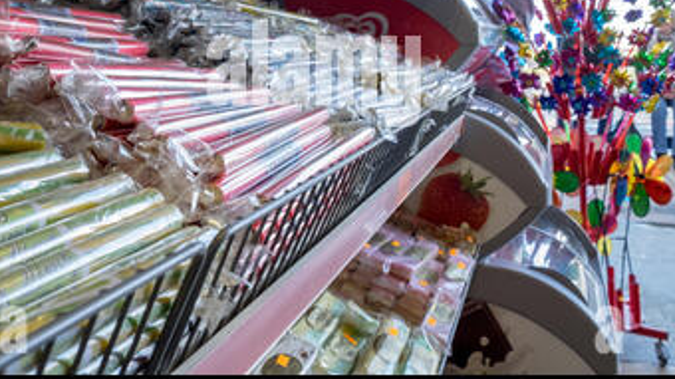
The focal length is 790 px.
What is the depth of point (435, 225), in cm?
215.7
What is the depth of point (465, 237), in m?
2.137
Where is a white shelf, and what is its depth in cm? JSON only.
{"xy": [312, 272], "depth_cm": 84.9}
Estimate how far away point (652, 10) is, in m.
2.539
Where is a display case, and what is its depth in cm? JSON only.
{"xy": [539, 306], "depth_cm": 195.3}
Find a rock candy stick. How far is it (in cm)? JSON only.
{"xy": [269, 163], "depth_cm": 91.5}
